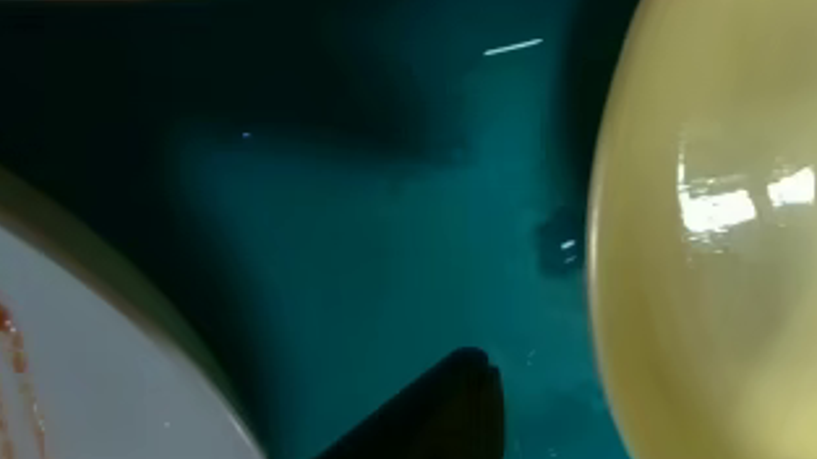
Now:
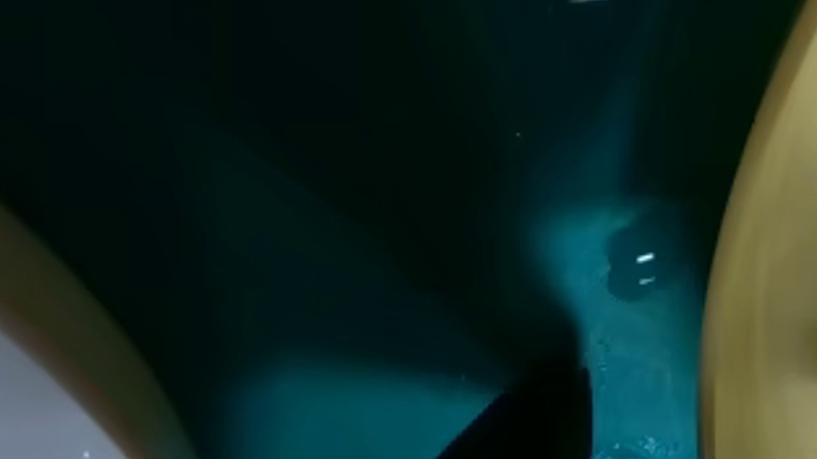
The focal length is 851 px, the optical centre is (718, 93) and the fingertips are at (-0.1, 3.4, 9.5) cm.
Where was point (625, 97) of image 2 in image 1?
[536, 119]
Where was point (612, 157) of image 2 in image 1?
[531, 167]
